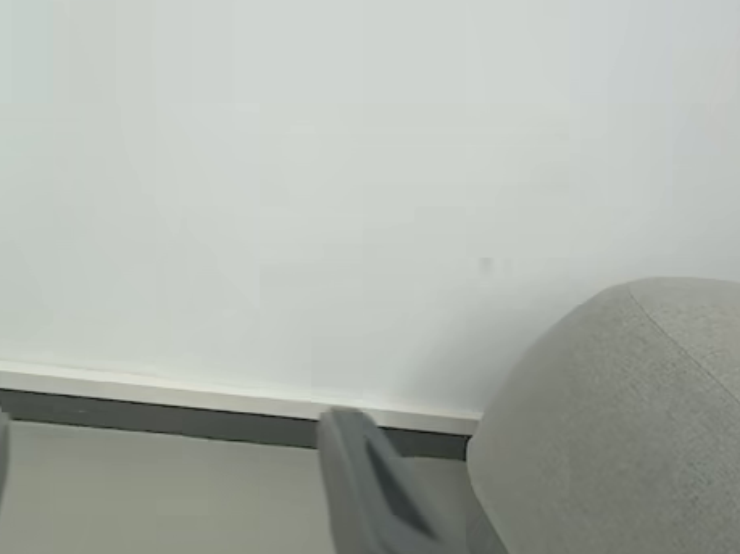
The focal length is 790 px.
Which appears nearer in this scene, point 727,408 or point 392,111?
point 727,408

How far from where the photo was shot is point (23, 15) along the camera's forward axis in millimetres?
575

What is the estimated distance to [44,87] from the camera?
604 millimetres

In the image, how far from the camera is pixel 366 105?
708 millimetres

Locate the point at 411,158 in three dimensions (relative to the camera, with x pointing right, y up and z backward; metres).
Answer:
(0.033, 0.102, -0.748)

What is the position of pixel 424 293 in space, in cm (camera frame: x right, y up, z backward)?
(5.3, -1.9, -82.8)

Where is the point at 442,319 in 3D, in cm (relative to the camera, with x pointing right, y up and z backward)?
(7.2, -4.6, -85.2)

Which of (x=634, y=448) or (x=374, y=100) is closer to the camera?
(x=634, y=448)

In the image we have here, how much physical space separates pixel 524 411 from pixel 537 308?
0.196 m

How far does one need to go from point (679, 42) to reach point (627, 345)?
0.280 meters

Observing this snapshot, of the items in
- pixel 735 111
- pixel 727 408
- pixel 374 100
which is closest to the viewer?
pixel 727 408

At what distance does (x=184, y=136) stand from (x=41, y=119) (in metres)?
0.119

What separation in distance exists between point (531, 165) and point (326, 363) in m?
0.266

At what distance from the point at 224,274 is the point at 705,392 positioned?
39.6 cm

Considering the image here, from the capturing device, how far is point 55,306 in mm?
698

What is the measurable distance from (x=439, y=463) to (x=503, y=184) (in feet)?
1.053

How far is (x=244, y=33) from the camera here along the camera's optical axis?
64.3 cm

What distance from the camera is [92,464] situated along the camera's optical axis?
2.416 ft

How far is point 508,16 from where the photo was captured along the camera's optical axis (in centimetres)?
71.0

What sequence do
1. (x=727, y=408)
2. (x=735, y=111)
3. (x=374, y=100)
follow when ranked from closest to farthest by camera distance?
(x=727, y=408) < (x=374, y=100) < (x=735, y=111)

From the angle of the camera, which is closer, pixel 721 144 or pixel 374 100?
pixel 374 100

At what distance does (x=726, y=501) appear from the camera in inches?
21.60

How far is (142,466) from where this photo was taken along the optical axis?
764 millimetres
